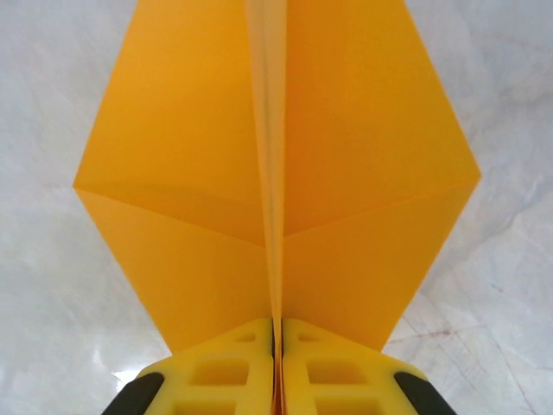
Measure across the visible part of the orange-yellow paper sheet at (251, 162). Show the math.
Actual size ≈ 10.4 cm
Endpoints: (100, 107), (446, 233)
Size in pixels = √((446 − 100)² + (233 − 107)²) = 368 px
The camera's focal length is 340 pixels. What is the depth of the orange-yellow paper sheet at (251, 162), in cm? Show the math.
Distance = focal length × actual size ÷ size in pixels = 340 × 10.4 ÷ 368 = 9.6 cm
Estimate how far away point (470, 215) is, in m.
0.12
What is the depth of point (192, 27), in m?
0.09
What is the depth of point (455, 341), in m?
0.12
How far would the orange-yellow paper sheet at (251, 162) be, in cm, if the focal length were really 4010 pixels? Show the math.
Distance = focal length × actual size ÷ size in pixels = 4010 × 10.4 ÷ 368 = 113.3 cm
